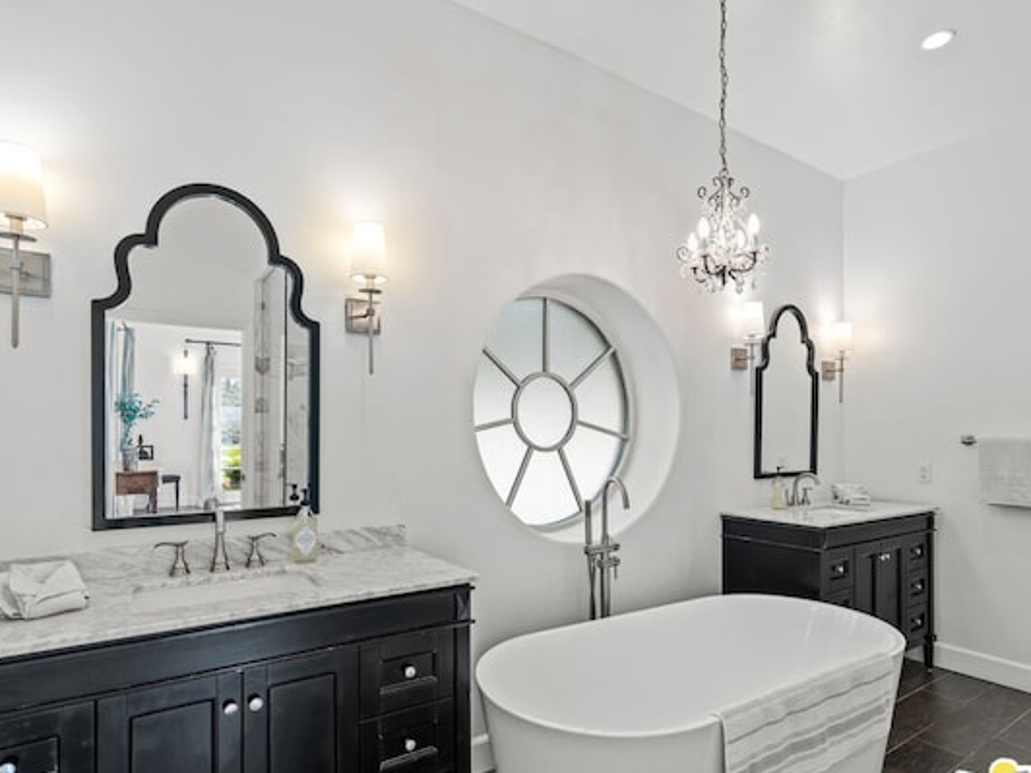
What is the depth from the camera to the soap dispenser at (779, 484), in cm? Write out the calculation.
Edge pixels: (780, 465), (779, 509)
Actual size across the line of sight: about 24.7 cm
Size in the image = sqrt((780 - 779)^2 + (509 - 465)^2) = 44 px
Focal length: about 670 px
Depth = focal length * actual size / size in the image = 670 * 24.7 / 44 = 376.1 cm
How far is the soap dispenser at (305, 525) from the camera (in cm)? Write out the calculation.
Edge pixels: (305, 496), (305, 562)
Actual size across the line of sight: about 21.8 cm
Size in the image = 562 - 496 = 66 px
Depth = focal length * actual size / size in the image = 670 * 21.8 / 66 = 221.3 cm
